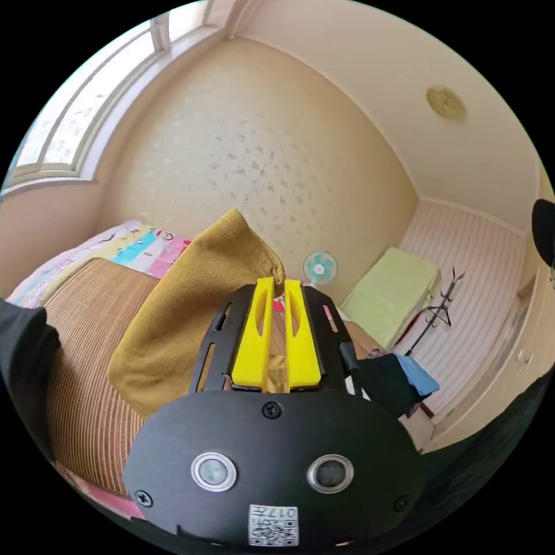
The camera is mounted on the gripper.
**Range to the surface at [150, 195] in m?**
I'd say 1.0 metres.

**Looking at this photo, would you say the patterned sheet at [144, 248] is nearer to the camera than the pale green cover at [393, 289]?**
yes

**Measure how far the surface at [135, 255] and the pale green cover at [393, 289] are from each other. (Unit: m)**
I'd say 2.6 metres.

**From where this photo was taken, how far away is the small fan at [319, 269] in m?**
Somewhere near 1.6 metres.

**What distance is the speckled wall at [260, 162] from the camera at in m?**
I'd say 1.2 metres.

